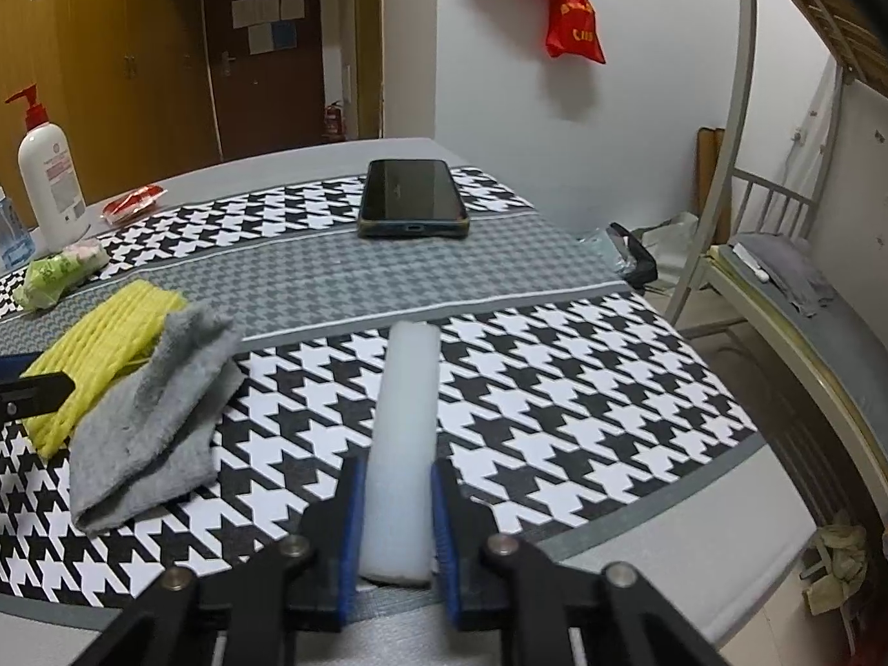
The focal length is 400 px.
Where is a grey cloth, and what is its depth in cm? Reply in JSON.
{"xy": [139, 452], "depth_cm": 12.4}
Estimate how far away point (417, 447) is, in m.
0.132
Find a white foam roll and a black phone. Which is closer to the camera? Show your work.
White foam roll: pixel (397, 548), depth ≈ 10.7 cm
Black phone: pixel (412, 198), depth ≈ 28.1 cm
Comparison: 10.7 < 28.1
Answer: white foam roll
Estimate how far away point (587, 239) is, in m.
1.454
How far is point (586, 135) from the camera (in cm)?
120.6
